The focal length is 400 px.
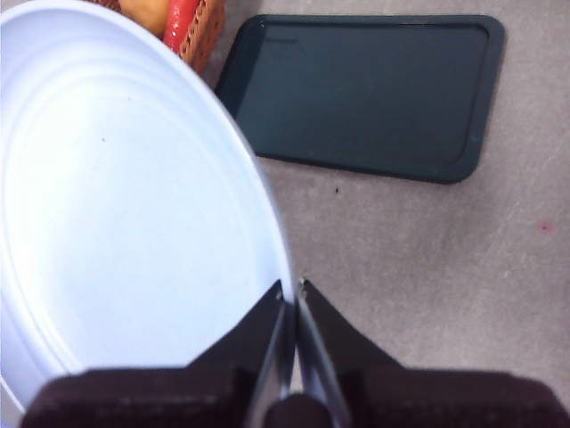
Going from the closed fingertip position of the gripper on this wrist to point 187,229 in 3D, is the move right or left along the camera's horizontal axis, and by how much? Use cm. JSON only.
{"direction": "left", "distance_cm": 4.2}

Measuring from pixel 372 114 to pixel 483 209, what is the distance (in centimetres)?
12.7

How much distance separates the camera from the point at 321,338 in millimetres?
92

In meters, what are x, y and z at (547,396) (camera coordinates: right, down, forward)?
(0.035, 0.025, 0.055)

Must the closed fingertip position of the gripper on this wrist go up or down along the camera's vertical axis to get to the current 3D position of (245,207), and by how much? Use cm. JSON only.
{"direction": "up", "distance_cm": 3.2}

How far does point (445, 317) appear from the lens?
29.6 cm

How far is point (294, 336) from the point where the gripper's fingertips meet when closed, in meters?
0.008

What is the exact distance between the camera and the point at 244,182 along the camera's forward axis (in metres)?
0.137

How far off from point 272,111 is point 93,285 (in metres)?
0.264

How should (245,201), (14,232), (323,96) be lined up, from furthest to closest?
(323,96) → (14,232) → (245,201)

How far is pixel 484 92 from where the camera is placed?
1.104 feet

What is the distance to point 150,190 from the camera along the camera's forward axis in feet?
0.526

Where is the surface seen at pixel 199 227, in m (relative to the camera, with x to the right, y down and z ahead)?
(-0.035, 0.006, 0.154)

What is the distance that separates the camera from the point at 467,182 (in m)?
0.323

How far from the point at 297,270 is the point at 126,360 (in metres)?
0.178

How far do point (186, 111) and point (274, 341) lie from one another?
0.287 ft

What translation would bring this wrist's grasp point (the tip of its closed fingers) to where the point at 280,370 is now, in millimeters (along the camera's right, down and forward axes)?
(-4, 14, -11)

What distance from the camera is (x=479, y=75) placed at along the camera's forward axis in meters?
0.345

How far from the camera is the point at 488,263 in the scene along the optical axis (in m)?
0.299

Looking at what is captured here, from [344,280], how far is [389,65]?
8.09 inches

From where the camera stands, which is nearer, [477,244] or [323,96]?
[477,244]

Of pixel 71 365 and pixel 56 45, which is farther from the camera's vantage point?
pixel 71 365

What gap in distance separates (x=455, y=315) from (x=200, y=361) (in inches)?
10.11

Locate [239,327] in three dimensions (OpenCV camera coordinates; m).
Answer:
(-0.013, 0.027, 0.096)

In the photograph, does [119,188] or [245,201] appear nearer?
[245,201]

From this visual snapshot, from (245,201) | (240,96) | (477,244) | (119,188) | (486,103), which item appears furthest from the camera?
(240,96)

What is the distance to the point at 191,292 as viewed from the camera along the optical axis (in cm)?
16.4
